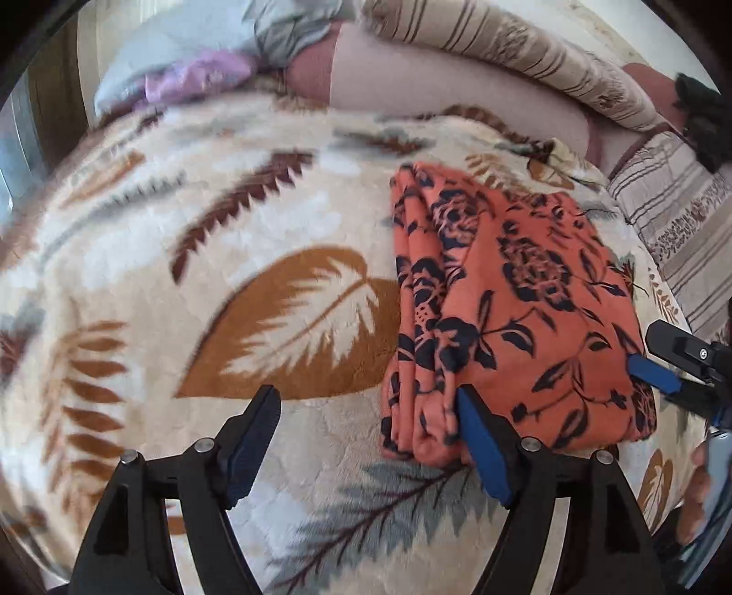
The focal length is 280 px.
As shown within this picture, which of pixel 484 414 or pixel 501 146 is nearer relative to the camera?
pixel 484 414

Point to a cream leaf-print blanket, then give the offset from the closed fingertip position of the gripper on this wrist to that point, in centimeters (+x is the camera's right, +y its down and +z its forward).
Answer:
(220,256), offset (-10.8, -7.8, 5.7)

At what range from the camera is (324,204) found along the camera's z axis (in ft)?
0.775

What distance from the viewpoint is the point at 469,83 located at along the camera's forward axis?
0.370 metres

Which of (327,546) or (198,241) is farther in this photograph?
(198,241)

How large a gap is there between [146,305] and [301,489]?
15.8 centimetres

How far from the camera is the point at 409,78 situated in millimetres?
374

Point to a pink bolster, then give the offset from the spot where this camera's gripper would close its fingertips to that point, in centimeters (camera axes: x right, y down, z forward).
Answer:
[439, 87], offset (13.9, -45.6, 25.1)

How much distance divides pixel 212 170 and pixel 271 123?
157 mm

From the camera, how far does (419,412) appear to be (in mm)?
111

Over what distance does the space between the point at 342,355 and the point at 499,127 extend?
0.516 metres

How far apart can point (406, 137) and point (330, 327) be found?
343mm

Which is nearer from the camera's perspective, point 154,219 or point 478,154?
point 154,219

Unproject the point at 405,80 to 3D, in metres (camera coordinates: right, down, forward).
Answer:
(0.073, -0.428, 0.377)

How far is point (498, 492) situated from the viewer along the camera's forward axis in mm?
64

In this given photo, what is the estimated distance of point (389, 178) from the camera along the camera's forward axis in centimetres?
27.5

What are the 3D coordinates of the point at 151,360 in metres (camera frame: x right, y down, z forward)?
(-0.131, 0.028, 0.134)

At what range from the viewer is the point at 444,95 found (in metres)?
0.391

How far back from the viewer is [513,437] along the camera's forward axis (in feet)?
0.251
